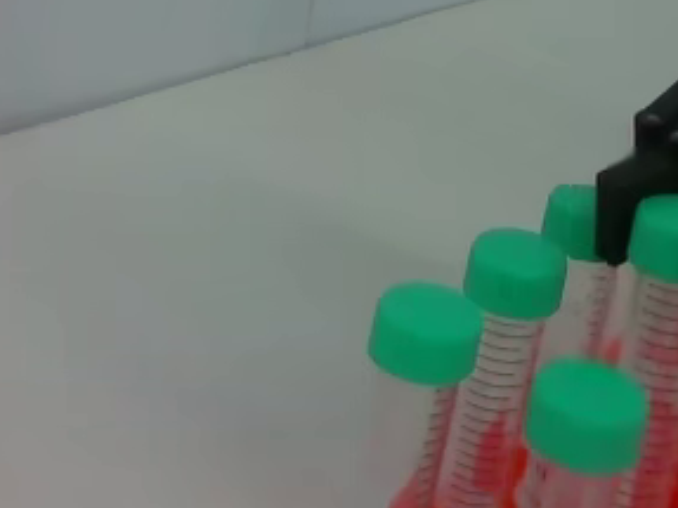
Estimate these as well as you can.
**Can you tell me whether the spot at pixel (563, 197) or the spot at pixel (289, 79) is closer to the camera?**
The spot at pixel (563, 197).

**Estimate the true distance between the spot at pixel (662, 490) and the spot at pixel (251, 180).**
310 millimetres.

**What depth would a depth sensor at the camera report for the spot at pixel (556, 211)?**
335 millimetres.

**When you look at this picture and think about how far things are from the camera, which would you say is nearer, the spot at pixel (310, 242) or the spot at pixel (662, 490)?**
The spot at pixel (662, 490).

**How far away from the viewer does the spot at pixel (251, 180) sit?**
590 millimetres.

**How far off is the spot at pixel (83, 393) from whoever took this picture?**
447 millimetres.

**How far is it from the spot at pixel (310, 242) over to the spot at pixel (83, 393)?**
132 millimetres.

